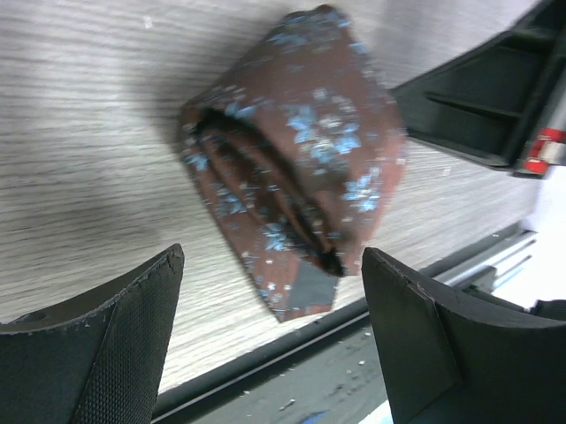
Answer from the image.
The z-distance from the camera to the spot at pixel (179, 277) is 15 centimeters.
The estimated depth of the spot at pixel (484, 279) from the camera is 46 centimeters.
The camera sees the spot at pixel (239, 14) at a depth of 16 centimeters.
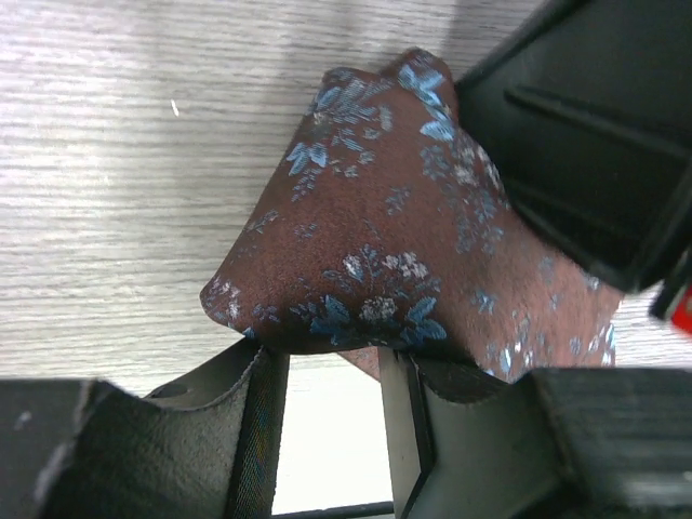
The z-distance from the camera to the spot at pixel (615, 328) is 19 centimeters.
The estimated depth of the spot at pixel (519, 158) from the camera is 10 centimeters.
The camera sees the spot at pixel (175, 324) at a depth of 15 centimeters.
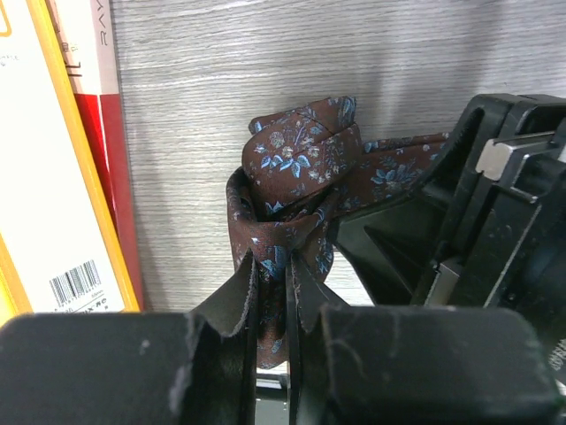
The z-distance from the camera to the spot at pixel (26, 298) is 17 centimeters.
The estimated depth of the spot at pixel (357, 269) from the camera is 19 centimeters.
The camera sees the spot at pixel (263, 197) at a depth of 15 centimeters.
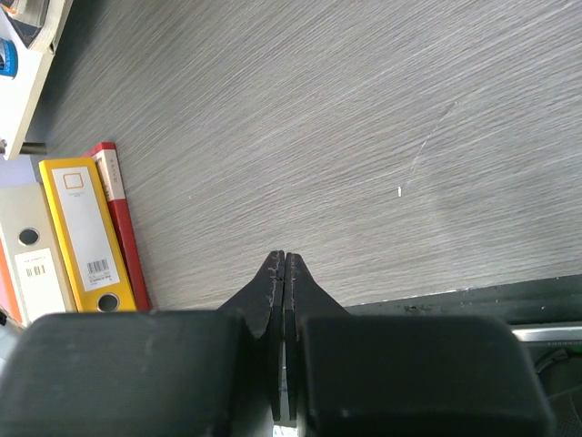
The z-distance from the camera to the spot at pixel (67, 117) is 64 centimeters.
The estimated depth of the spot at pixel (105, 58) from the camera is 55 centimeters.
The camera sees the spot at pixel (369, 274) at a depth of 35 centimeters.
